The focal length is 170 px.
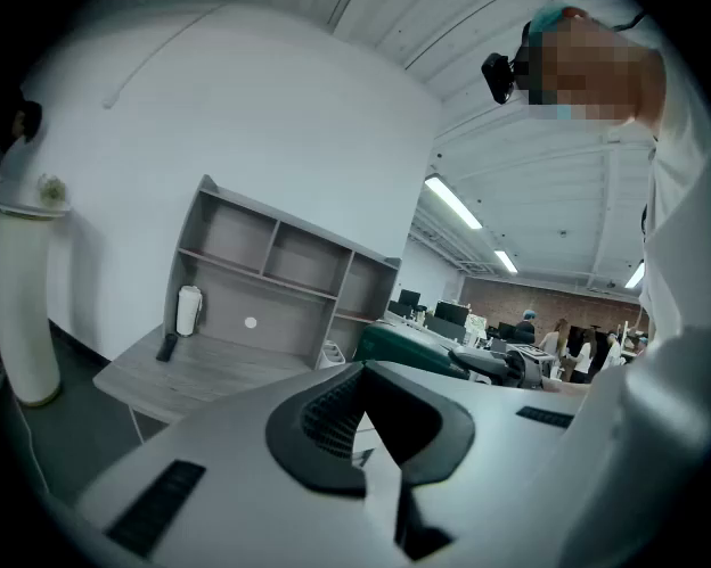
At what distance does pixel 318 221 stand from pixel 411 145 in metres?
0.81

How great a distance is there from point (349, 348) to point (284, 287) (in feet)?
1.54

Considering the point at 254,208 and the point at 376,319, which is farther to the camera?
the point at 376,319

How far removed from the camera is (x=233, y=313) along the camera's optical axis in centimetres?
64.2

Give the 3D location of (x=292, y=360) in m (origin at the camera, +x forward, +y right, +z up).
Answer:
(0.708, -0.282, -0.342)

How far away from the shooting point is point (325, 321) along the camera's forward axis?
0.74 metres

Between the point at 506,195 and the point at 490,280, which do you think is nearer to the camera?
the point at 506,195

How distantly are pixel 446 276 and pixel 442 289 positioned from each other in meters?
0.38

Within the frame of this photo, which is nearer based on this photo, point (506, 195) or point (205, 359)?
point (205, 359)

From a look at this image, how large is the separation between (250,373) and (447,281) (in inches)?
187.46

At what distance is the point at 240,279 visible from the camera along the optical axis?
641 mm

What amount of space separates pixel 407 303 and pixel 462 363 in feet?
10.65

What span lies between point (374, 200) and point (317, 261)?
431 mm

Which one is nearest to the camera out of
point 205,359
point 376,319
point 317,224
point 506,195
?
point 205,359

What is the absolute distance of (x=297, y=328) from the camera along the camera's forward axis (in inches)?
30.08

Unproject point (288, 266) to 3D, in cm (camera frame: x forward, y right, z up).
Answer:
(72.1, -29.1, 7.5)

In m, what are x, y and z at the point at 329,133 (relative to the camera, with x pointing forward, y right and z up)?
(0.689, -0.130, 0.751)

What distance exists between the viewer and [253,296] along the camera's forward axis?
670 mm

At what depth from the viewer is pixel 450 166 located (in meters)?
1.70

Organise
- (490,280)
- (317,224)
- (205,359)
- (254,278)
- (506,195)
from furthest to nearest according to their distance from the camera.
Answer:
(490,280) → (506,195) → (317,224) → (254,278) → (205,359)

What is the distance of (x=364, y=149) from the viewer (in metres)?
0.77

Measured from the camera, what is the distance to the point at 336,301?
0.69 meters

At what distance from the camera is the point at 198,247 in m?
0.55
